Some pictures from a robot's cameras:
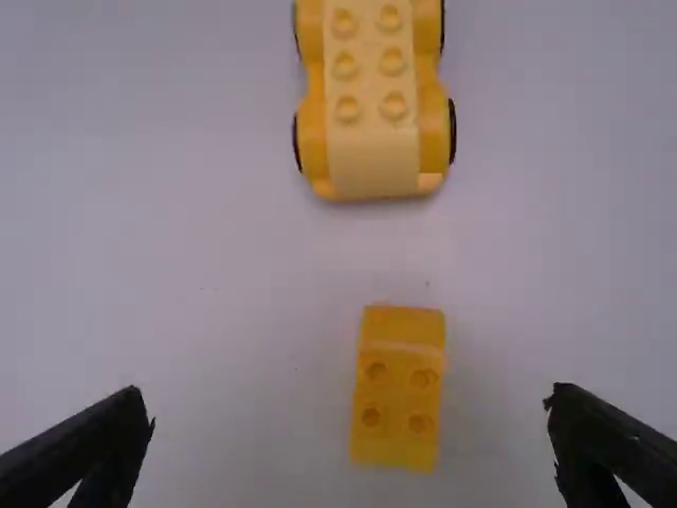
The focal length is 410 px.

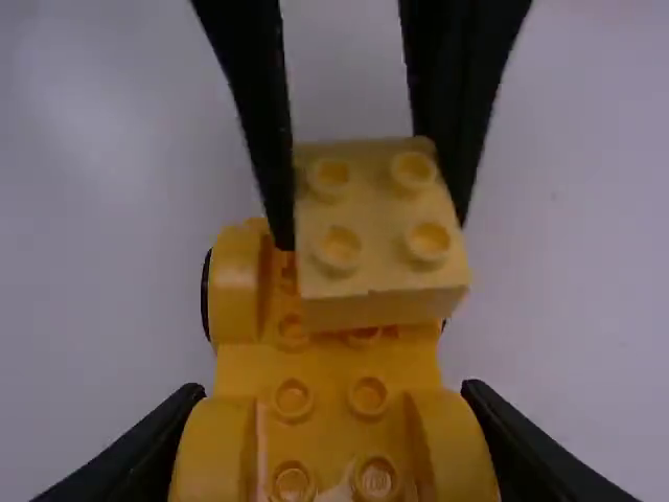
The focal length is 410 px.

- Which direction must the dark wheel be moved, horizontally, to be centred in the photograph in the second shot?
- Right
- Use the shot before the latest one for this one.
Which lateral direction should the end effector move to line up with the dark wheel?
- Right
